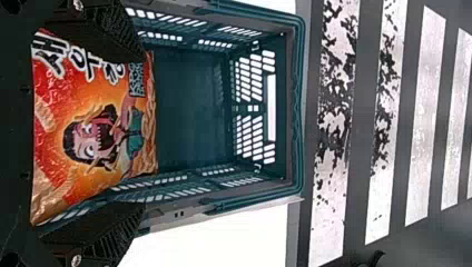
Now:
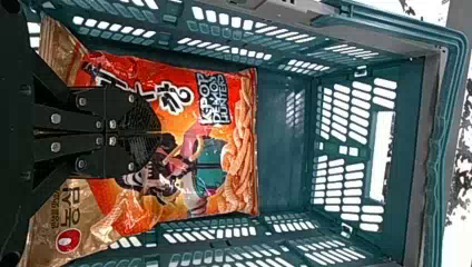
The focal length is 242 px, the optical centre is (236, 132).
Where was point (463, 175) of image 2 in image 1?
[381, 132]
